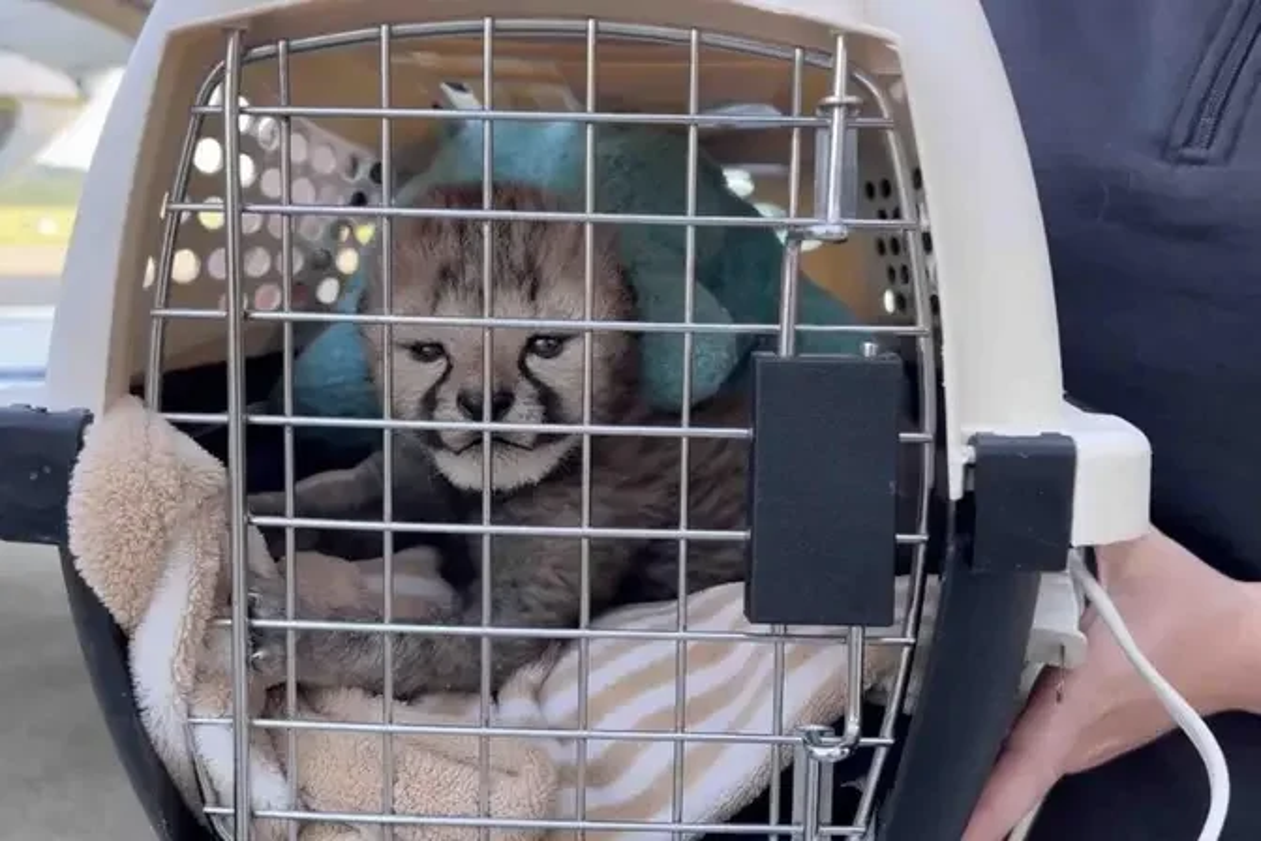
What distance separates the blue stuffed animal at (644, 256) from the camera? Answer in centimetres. It's 80.4 centimetres away.
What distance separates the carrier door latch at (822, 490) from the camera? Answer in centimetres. It's 58.8 centimetres away.
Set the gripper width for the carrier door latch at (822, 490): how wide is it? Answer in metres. Just about 0.042 metres.
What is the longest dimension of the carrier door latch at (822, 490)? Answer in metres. That's around 0.078 metres.
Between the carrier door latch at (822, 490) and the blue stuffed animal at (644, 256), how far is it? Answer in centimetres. Somewhere around 23.8 centimetres.
